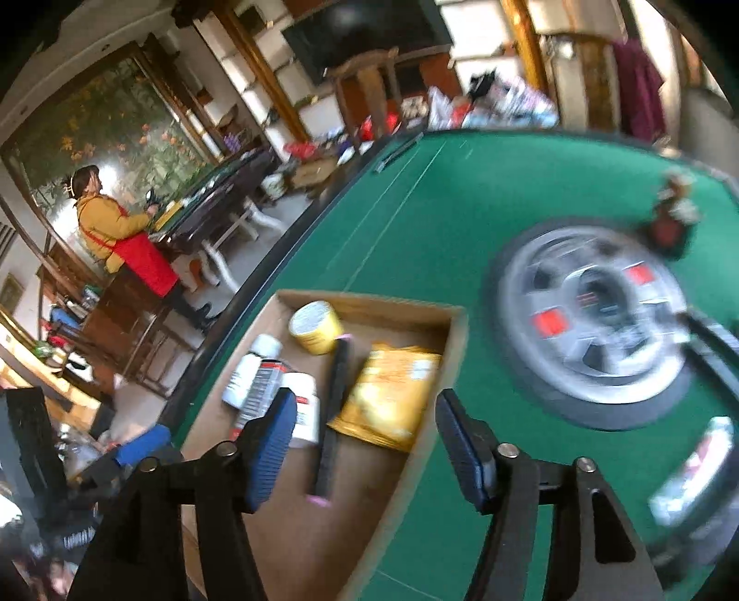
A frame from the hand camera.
### Identify whichever of the surface at 237,162 and the surface at 601,342 lies farther from the camera.
The surface at 237,162.

### camera distance: the surface at 467,385 less than the surface at 507,455? Yes or no?
No.

### Give me the range from the camera to the surface at 353,412. Use mm.
189 millimetres.

### Can you estimate how far the surface at 353,412 is from the surface at 507,455? Use mm.
133 millimetres.

### What is the distance between the surface at 237,162 and the surface at 208,248, measured point to point? Use mm.
594 millimetres.

